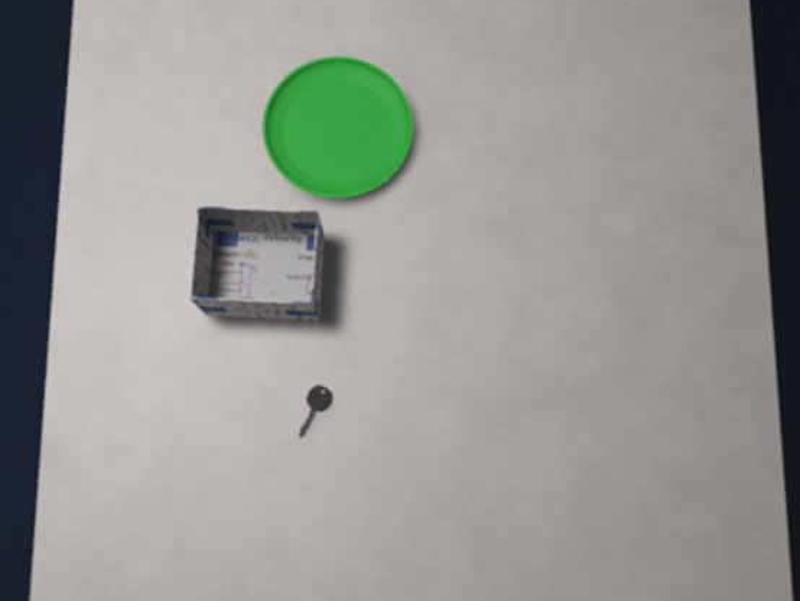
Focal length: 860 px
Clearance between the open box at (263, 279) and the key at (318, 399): 6.8 cm
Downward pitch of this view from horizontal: 76 deg
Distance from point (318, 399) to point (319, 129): 29.0 cm
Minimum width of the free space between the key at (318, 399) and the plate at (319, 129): 19.6 cm
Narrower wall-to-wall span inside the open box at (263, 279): 8.9 cm
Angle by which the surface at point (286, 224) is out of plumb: 0 deg
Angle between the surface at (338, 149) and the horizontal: 0 deg
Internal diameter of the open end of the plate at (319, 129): 15.1 cm
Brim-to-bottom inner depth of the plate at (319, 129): 1.2 cm
